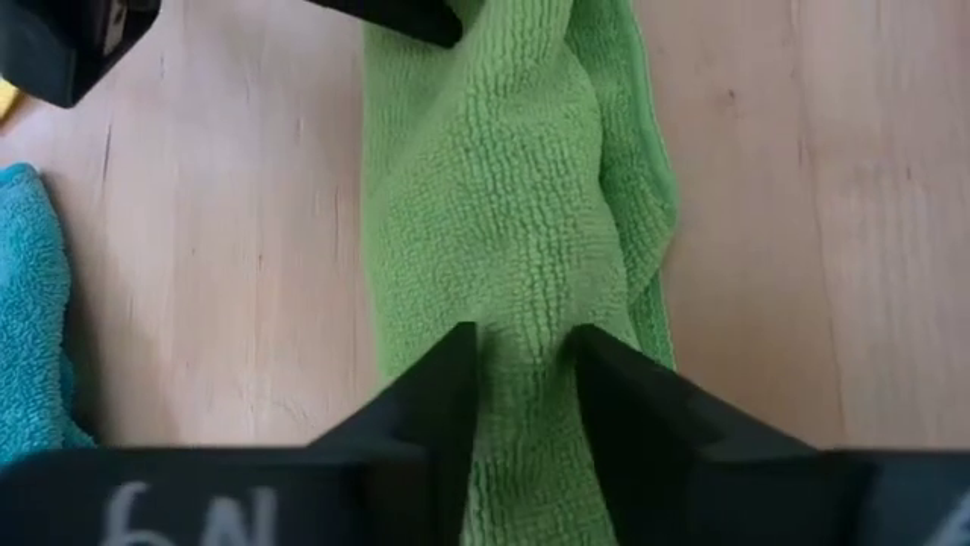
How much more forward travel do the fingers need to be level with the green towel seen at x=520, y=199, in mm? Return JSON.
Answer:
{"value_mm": 15}
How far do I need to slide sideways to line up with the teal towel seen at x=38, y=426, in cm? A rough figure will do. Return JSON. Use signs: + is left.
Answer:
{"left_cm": 18}
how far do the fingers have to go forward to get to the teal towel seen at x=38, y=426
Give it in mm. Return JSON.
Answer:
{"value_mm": 55}
